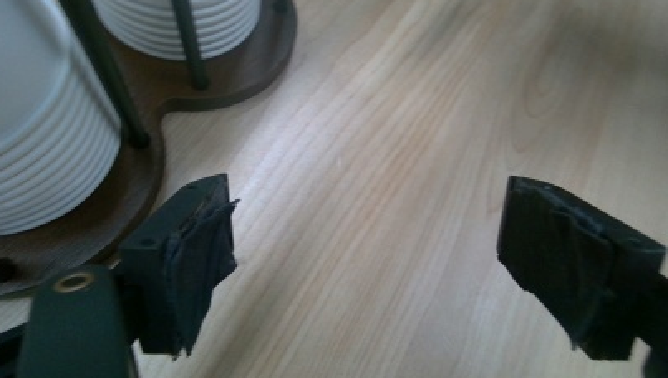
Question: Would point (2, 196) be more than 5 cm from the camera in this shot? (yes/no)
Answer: yes

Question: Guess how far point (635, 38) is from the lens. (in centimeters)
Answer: 27.3

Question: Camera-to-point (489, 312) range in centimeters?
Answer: 16.8

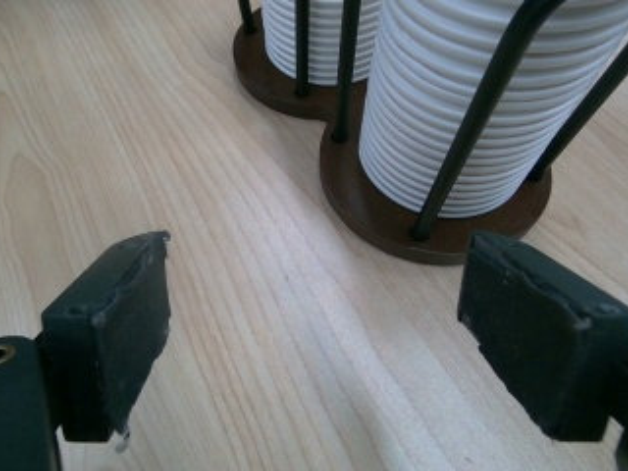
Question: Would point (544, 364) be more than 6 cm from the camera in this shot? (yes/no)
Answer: yes

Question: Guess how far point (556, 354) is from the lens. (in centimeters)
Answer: 7.2

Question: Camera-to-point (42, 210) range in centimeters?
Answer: 20.5

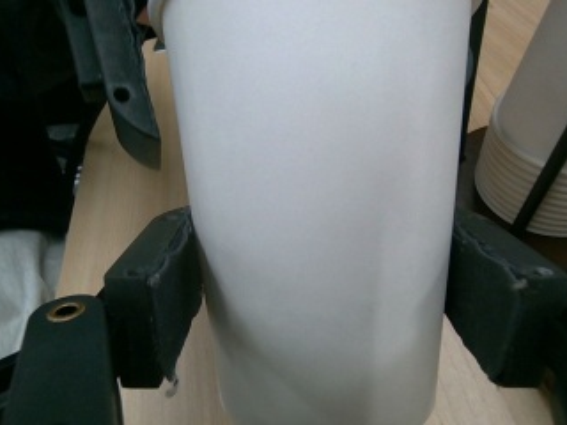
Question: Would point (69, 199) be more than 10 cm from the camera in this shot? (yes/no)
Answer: yes

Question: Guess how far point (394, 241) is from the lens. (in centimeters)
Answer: 6.9

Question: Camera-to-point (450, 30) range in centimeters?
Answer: 6.2

